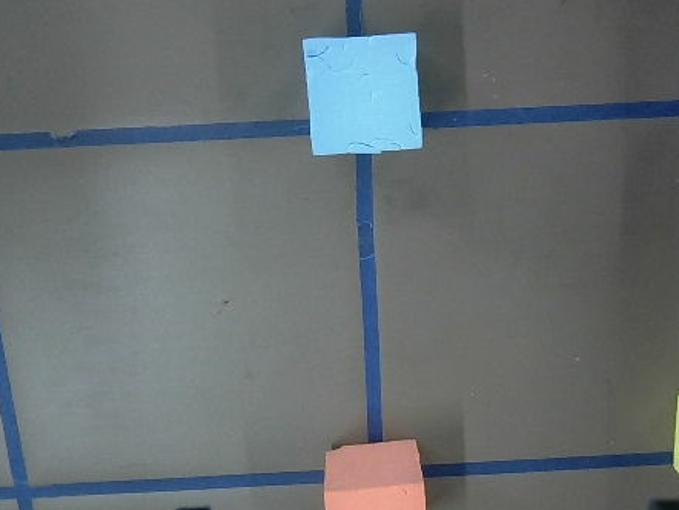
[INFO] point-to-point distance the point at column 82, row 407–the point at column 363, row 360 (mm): 192
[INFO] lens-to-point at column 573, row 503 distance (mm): 499
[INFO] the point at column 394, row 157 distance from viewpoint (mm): 447
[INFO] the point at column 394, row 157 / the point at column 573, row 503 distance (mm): 277
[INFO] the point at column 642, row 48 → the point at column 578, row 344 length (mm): 193
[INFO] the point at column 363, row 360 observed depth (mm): 478
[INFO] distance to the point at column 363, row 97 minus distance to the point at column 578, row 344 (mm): -93
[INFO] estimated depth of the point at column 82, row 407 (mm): 490
